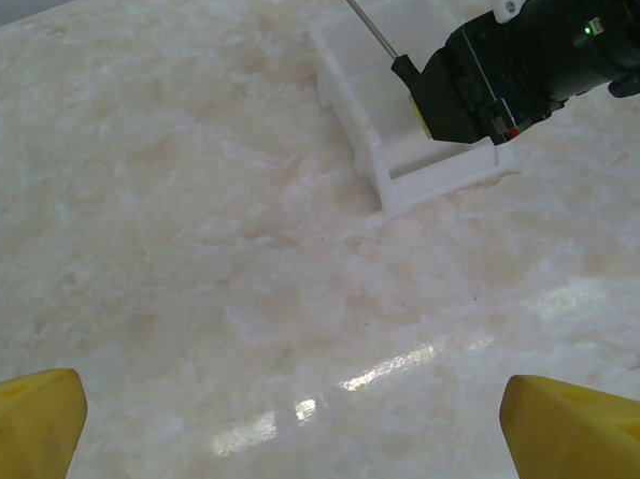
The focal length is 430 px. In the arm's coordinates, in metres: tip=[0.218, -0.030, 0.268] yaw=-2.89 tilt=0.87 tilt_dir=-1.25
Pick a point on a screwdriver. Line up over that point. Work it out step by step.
Screwdriver: at (404, 68)
Where the gripper would land: (318, 415)
Offset right in the image ≈ 0.069 m
Offset up in the image ≈ 0.225 m
Image right, in the arm's axes = (cos(yaw), sin(yaw)) = (cos(-2.89), sin(-2.89)) = (-0.969, -0.249)
Image up, in the arm's axes = (-sin(yaw), cos(yaw)) = (0.249, -0.969)
Move = offset right · image right + offset up · image up = 0.069 · (-0.969, -0.249) + 0.225 · (0.249, -0.969) = (-0.011, -0.235) m
New position = tip + move = (0.218, -0.030) + (-0.011, -0.235) = (0.207, -0.265) m
Length of the move = √((-0.011)² + (-0.235)²) = 0.235 m
Lined up to begin with (within 0.02 m)? 0.235 ≥ 0.02, so no
